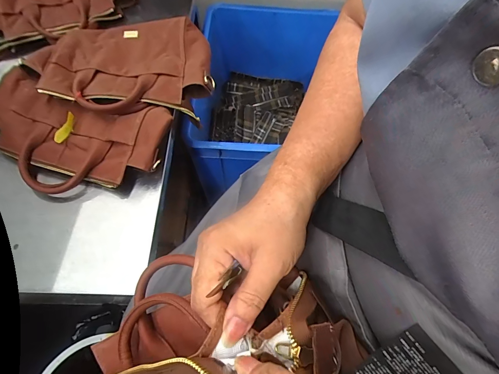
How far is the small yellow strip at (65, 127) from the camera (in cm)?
47.0
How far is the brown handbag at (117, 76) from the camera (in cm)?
52.5
